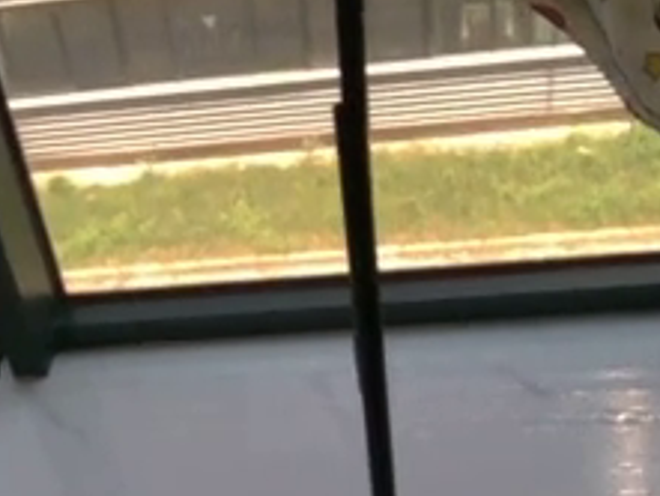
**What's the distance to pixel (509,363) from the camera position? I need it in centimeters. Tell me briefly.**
From the lens, pixel (509,363) is about 114.1cm away.

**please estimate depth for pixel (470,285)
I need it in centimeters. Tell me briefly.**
The camera is separated from pixel (470,285) by 122.0cm.

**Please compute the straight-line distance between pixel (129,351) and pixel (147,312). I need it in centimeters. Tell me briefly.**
In the real scene, pixel (129,351) and pixel (147,312) are separated by 5.4cm, point to point.

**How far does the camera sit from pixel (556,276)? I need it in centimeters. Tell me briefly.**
The estimated depth of pixel (556,276) from the camera is 122.3cm.

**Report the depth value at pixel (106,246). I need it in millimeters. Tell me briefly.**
From the lens, pixel (106,246) is about 1327mm away.

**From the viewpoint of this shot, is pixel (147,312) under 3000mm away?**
yes

